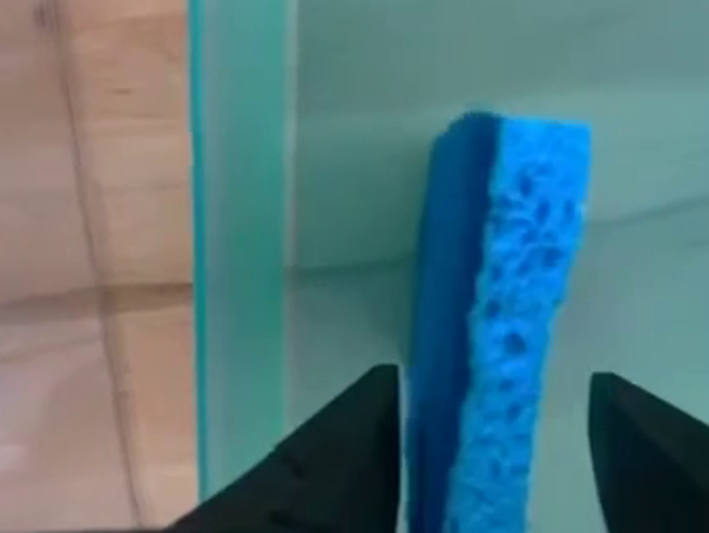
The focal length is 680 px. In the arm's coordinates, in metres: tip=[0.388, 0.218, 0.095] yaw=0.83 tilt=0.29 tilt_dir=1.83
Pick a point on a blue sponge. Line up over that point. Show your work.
Blue sponge: pixel (489, 359)
Spot straight below the gripper: (504, 399)
Error right in the image ≈ -0.008 m
Error up in the image ≈ 0.012 m
Image right, in the arm's axes = (cos(yaw), sin(yaw)) = (cos(0.83), sin(0.83)) = (0.675, 0.738)
Image up, in the arm's axes = (-sin(yaw), cos(yaw)) = (-0.738, 0.675)
Move = error right * image right + error up * image up = -0.008 * (0.675, 0.738) + 0.012 * (-0.738, 0.675) = (-0.014, 0.002) m
Target = tip + move = (0.388, 0.218) + (-0.014, 0.002) = (0.374, 0.220) m
Length of the move = sqrt((-0.014)^2 + 0.002^2) = 0.014 m
Lined up already (within 0.02 m)? 0.014 < 0.02, so yes
